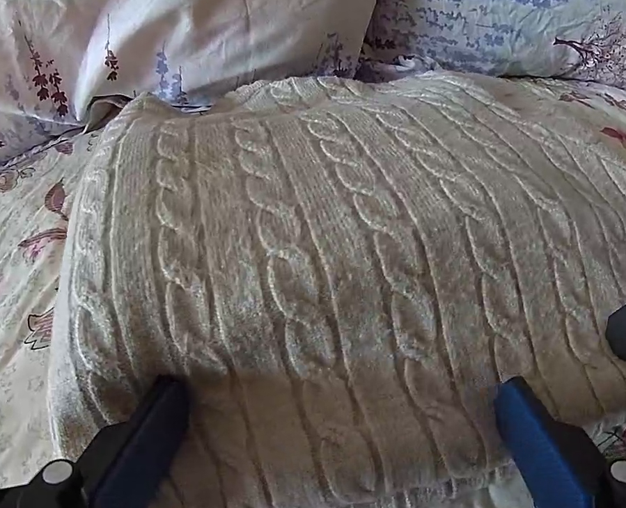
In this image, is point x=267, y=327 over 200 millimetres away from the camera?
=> no
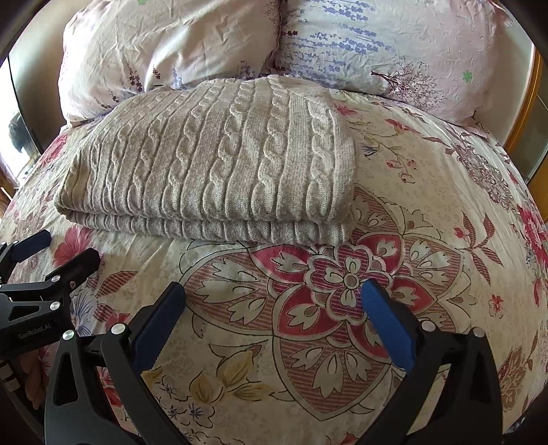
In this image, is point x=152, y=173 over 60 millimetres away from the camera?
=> yes
